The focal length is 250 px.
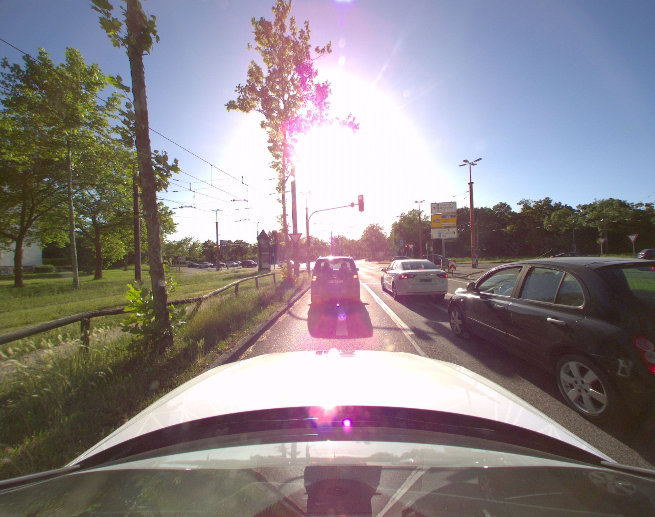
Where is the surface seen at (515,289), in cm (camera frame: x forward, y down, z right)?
(332, 44, 248)

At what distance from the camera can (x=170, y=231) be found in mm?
29696

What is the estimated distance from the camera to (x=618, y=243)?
2079 inches

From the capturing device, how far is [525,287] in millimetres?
3271

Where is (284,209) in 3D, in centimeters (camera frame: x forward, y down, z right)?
(1249, -237, -244)

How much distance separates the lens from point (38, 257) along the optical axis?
1569 inches

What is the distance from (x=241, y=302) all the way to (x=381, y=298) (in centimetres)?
494

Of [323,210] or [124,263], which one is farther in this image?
[124,263]

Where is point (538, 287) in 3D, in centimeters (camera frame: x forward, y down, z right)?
(326, 40, 275)

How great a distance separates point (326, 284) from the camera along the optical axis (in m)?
8.14

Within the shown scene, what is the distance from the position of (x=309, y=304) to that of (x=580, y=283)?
678cm

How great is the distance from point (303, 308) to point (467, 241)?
2641 inches

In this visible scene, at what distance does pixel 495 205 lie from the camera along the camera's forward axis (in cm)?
6806

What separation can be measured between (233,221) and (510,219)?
67705mm

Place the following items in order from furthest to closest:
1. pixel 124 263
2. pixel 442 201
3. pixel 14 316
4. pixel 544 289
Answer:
1. pixel 124 263
2. pixel 442 201
3. pixel 14 316
4. pixel 544 289

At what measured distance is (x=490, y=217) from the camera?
60.2 meters

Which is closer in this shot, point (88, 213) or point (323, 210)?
point (323, 210)

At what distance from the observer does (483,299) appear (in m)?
3.92

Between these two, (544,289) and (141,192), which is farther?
(141,192)

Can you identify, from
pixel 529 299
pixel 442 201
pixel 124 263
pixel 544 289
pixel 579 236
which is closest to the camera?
pixel 529 299

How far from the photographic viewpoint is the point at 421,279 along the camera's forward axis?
323 inches

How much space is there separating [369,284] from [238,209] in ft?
48.9

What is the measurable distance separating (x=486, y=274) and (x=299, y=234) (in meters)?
11.6
